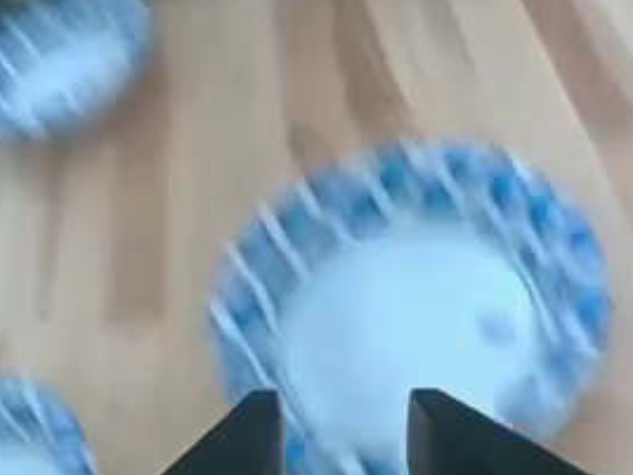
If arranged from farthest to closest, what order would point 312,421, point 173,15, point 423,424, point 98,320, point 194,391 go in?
point 173,15 > point 98,320 > point 194,391 > point 312,421 > point 423,424

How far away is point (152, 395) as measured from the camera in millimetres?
431

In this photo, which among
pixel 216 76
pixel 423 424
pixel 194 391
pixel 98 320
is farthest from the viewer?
pixel 216 76

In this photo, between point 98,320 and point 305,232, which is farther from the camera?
point 98,320

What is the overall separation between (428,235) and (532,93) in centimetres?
13.5

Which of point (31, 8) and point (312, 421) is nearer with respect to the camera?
point (312, 421)

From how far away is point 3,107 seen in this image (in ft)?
2.156

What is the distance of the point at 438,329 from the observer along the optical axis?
0.393m

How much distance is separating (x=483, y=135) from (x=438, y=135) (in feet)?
0.092

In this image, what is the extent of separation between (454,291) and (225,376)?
0.126 metres

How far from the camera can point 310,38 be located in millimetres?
603

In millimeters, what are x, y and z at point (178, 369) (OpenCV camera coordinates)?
(-80, 77, 437)

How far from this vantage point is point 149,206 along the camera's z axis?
0.536 m

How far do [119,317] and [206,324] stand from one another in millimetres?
65

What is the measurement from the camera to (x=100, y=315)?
485mm

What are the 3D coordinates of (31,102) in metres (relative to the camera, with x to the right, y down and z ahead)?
(-0.249, -0.117, 0.665)

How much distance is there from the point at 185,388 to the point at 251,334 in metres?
0.060

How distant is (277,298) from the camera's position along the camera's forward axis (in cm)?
41.4

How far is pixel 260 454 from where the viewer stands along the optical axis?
0.082m

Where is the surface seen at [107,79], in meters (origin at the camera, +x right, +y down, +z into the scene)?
(-0.160, -0.120, 0.585)

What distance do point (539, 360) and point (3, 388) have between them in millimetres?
282

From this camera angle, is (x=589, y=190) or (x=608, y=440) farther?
(x=589, y=190)

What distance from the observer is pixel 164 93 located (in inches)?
24.46
